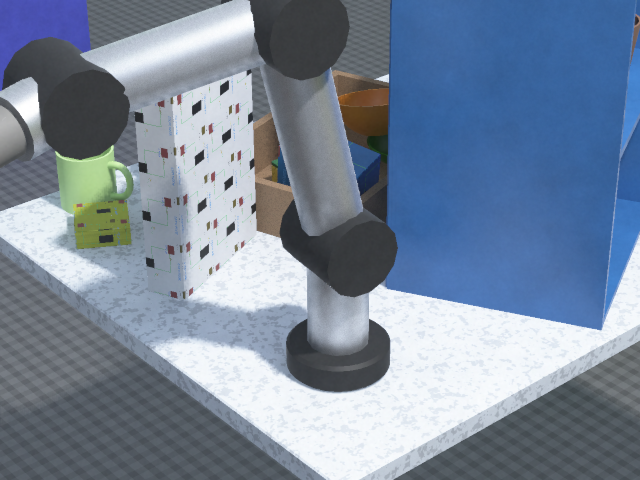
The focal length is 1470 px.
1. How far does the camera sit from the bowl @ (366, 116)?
About 6.9 feet.
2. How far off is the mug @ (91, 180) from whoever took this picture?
About 6.6 feet.
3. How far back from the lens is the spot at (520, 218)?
About 5.7 feet.
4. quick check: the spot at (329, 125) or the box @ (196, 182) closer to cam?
The spot at (329, 125).
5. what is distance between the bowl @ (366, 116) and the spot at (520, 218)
About 1.4 feet.
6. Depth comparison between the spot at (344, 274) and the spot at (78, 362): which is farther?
The spot at (78, 362).
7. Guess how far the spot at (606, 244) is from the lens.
About 5.6 feet.
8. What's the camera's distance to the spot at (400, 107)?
About 5.7 feet.
